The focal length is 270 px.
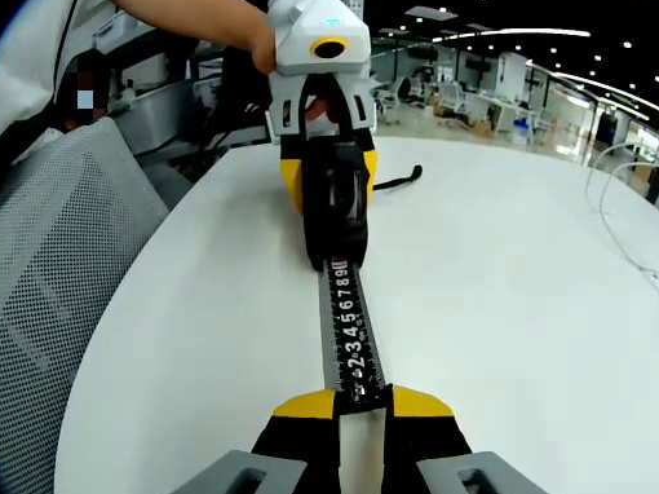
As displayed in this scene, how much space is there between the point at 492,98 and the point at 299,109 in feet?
16.452

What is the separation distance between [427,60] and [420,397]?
19.233 feet

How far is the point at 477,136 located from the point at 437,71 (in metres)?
1.878

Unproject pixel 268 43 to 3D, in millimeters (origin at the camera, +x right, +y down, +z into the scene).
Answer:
(-66, -195, 207)

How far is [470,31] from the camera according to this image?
3558 mm

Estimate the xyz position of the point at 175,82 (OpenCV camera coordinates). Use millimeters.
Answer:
(-722, -731, 925)

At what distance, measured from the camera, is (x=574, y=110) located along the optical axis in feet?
9.981

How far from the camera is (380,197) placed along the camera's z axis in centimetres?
29.9

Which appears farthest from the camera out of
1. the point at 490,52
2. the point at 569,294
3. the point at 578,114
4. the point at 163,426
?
the point at 490,52

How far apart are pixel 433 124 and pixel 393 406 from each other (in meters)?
4.513

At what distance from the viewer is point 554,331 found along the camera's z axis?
136 mm

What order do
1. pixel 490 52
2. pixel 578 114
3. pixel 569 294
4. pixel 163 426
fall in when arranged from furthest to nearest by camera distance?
pixel 490 52 > pixel 578 114 > pixel 569 294 > pixel 163 426

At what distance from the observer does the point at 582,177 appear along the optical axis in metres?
0.413

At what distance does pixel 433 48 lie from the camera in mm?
4046

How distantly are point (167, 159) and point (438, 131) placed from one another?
3679 mm

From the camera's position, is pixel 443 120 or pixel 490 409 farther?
pixel 443 120

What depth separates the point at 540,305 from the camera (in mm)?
157

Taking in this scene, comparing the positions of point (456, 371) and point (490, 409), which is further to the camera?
point (456, 371)

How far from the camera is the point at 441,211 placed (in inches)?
10.61

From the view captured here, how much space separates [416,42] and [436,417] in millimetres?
5908

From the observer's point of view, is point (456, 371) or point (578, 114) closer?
point (456, 371)

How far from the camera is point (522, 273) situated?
0.186m

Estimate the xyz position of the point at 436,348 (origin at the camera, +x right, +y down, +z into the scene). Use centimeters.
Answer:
(6.1, 5.9, 14.2)
